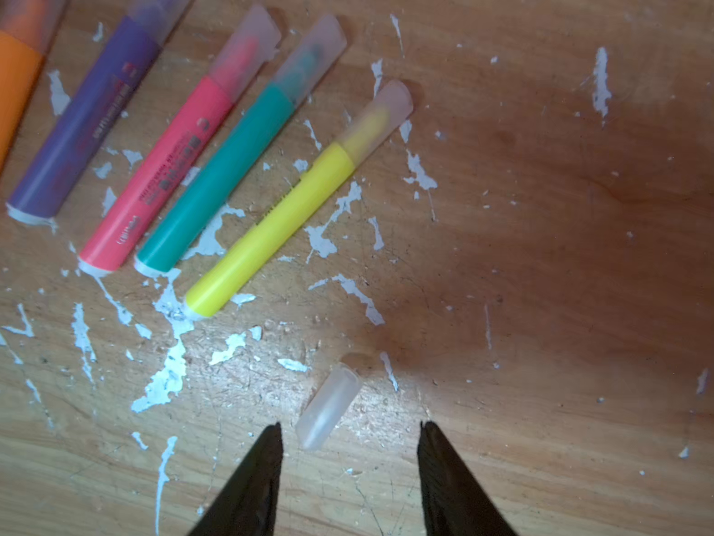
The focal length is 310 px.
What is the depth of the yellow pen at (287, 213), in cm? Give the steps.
True size: about 13.0 cm
Edge pixels: (192, 311), (407, 90)
Size in pixels = sqrt((407 - 192)^2 + (311 - 90)^2) = 308 px
Distance = focal length * true size / size in pixels = 310 * 13.0 / 308 = 13.1 cm
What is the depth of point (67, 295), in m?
0.152
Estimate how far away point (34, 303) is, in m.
0.152
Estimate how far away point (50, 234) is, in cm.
15.1
